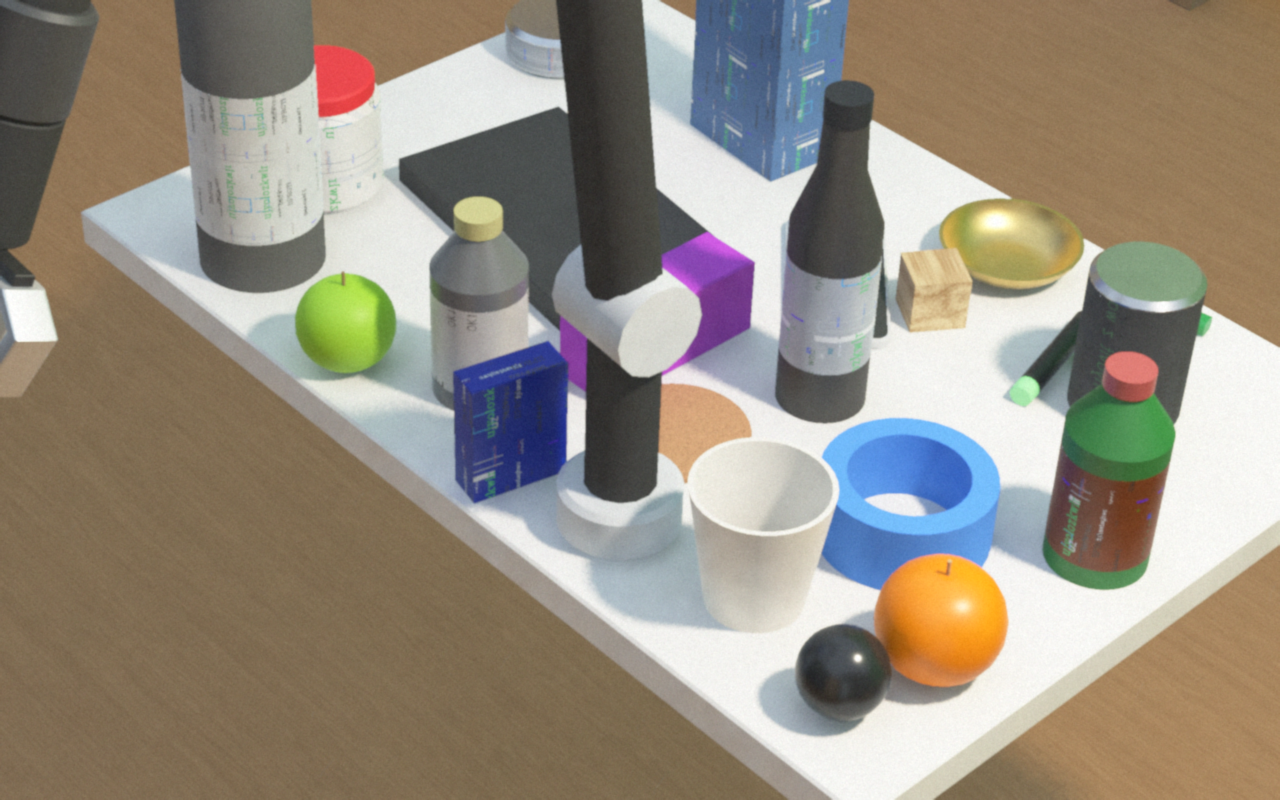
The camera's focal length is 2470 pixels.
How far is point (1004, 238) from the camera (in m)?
1.767
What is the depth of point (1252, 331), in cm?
276.5
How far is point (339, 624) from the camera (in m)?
2.352
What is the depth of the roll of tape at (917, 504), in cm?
147.3
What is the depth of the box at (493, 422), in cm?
157.4
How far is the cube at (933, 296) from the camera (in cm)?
169.8
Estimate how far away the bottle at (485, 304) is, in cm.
156.3
